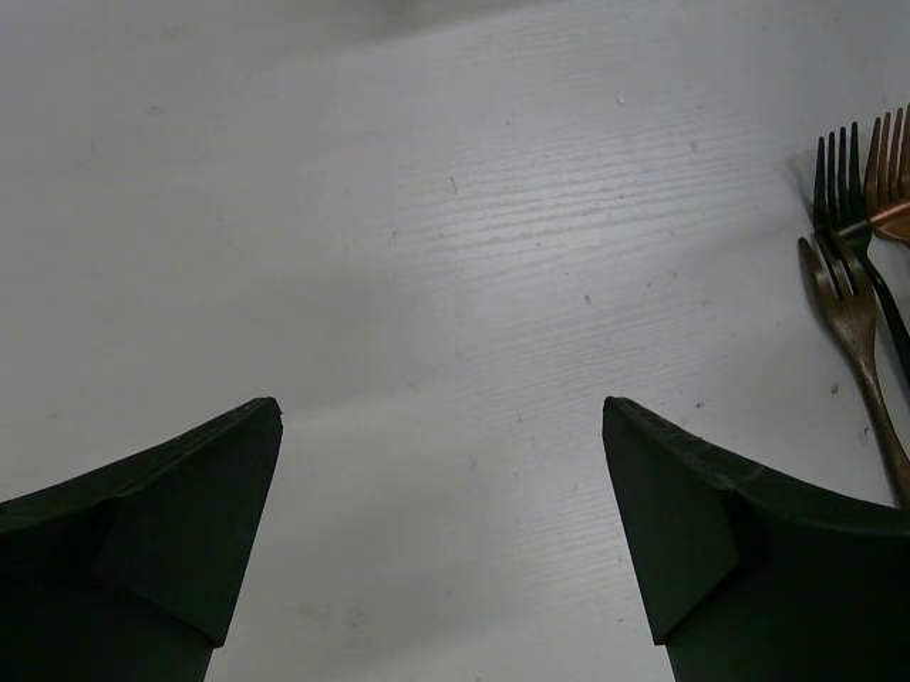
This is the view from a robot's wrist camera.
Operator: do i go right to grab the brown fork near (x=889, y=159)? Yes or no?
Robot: yes
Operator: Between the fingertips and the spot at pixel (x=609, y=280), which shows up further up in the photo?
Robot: the spot at pixel (x=609, y=280)
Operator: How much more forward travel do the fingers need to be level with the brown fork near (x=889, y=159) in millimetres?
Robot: 155
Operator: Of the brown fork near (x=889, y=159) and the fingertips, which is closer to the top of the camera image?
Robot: the brown fork near (x=889, y=159)
